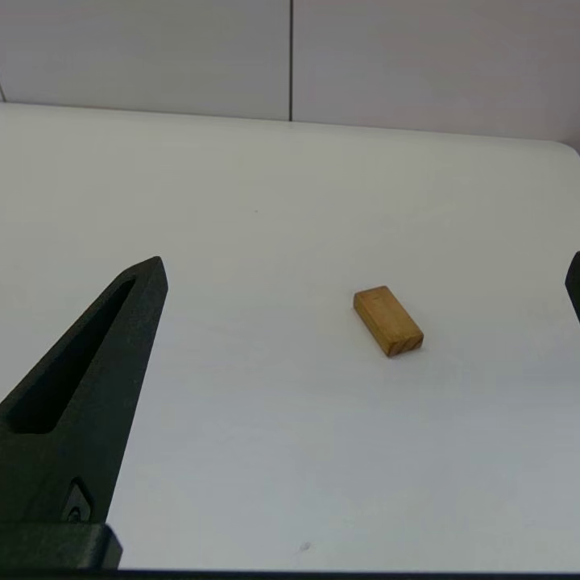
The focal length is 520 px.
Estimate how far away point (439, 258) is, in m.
0.46
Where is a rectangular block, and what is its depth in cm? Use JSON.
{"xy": [389, 321], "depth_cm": 36.9}
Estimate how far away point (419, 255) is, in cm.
46.0
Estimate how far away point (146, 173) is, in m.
0.56
